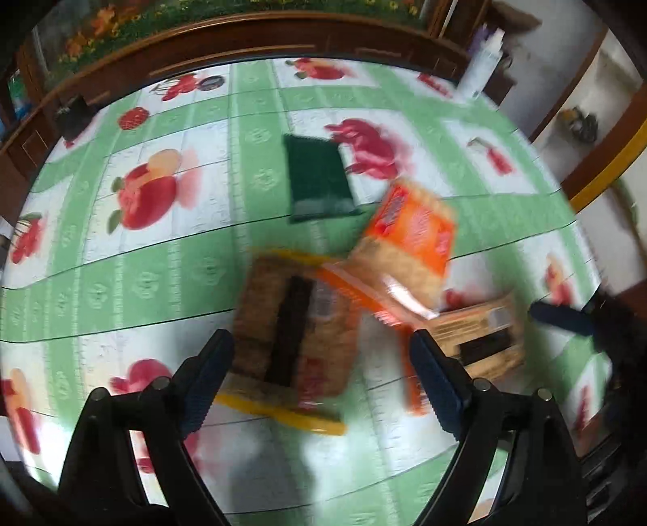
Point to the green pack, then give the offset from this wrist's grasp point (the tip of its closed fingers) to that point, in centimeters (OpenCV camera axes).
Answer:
[319, 178], offset (-0.1, -10.2, 5.2)

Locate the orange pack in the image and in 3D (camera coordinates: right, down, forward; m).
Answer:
(412,238), at (0.053, -0.016, 0.136)

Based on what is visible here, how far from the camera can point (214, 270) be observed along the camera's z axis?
5.82 inches

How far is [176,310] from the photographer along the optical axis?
0.13 m

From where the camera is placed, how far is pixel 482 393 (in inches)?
2.47

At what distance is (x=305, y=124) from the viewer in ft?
0.69

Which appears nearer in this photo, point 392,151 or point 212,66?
point 392,151

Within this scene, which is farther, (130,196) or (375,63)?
(375,63)

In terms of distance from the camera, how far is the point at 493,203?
0.21 metres

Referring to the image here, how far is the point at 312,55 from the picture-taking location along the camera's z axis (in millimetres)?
280

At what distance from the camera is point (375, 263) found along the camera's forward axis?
0.398ft

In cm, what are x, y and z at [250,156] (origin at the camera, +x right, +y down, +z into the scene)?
(-5.8, -9.2, 18.7)

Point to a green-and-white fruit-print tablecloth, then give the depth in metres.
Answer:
(162, 263), 0.144 metres

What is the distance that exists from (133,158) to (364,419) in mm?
292

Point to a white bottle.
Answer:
(483, 66)

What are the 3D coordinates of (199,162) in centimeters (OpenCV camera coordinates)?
(-10.3, -8.9, 18.0)

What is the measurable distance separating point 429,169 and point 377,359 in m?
0.18

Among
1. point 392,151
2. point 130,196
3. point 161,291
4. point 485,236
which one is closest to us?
point 161,291

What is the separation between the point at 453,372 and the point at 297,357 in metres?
0.07

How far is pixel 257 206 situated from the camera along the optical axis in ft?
0.56

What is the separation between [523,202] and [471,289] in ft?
0.59
